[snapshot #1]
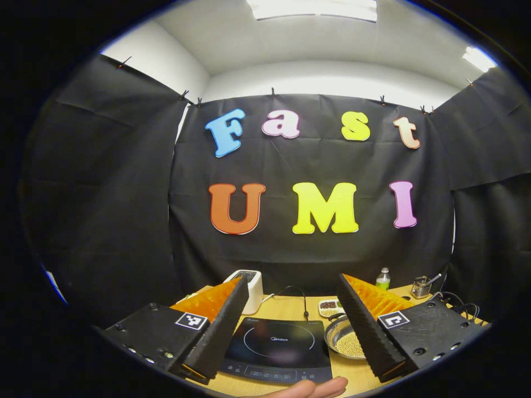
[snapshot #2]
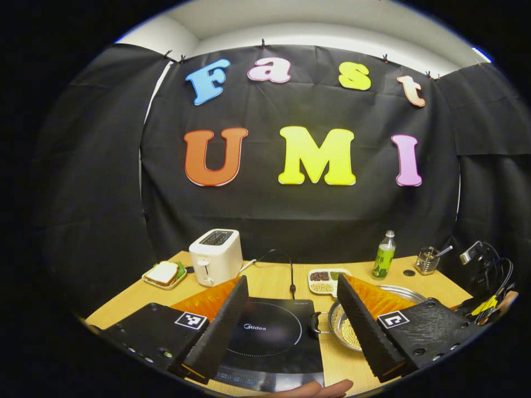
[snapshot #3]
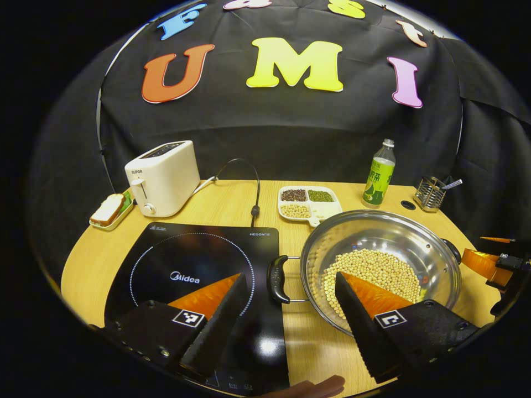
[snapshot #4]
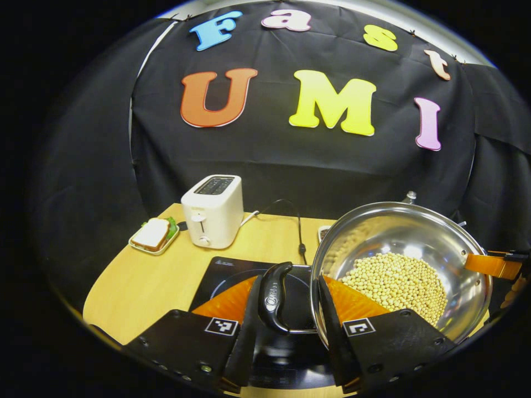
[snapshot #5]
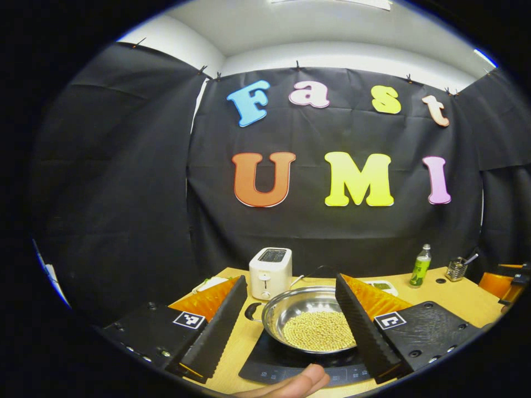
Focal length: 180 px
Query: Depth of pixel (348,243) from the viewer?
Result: about 71.3 centimeters
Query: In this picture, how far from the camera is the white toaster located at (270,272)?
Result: about 48.0 centimeters
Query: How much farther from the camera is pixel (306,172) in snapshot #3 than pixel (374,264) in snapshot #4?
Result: 47.2 centimeters
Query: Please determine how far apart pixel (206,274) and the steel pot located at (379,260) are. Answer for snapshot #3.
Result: about 27.3 centimeters
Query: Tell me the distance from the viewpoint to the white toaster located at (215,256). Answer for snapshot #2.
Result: about 44.9 centimeters
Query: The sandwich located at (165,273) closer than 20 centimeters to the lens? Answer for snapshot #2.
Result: no
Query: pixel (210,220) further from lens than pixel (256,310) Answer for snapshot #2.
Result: yes
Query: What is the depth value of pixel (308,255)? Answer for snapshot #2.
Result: about 73.8 centimeters
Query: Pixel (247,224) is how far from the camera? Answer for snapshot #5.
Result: about 83.4 centimeters
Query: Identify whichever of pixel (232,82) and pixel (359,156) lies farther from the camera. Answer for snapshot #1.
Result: pixel (232,82)
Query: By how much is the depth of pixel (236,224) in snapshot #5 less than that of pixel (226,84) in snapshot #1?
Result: 42.2 centimeters
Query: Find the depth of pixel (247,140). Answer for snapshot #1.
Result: about 96.2 centimeters
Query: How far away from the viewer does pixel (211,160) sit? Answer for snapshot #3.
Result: about 61.8 centimeters
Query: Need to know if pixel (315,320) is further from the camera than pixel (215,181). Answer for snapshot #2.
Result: no
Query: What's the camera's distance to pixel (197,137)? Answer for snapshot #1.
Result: about 99.7 centimeters
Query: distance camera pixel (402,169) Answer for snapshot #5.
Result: about 65.9 centimeters
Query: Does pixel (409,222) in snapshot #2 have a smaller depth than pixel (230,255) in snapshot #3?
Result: no
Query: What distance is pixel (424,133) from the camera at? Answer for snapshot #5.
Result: about 58.9 centimeters
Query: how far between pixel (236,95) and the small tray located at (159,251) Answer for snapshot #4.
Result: about 62.3 centimeters
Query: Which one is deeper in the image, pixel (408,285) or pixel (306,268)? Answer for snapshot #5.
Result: pixel (306,268)
